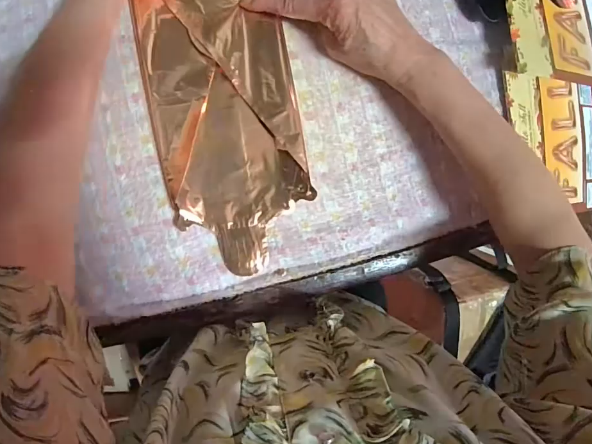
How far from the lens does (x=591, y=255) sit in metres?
0.263

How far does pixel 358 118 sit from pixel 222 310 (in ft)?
0.693

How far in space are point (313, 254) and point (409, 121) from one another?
0.155 metres

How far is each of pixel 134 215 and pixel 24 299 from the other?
16.3 centimetres

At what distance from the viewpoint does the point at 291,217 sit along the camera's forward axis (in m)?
0.352

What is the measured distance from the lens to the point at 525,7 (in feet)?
1.062

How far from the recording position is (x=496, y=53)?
14.00 inches

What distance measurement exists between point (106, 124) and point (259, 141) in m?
0.135

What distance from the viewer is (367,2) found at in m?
0.280

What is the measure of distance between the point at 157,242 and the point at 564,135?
46.2cm

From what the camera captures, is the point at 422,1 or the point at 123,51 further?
the point at 422,1

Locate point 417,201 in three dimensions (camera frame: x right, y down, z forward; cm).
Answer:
(11.7, -2.0, 36.9)

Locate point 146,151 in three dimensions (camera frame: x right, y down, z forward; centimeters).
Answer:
(-12.7, -6.1, 31.8)

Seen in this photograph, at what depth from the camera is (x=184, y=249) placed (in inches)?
13.18

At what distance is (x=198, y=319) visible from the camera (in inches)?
13.29

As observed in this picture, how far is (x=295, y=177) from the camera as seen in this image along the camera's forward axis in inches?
13.42

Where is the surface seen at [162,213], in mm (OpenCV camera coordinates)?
(-116, -8, 330)

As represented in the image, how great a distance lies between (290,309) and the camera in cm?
35.1

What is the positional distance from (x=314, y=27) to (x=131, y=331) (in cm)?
32.3
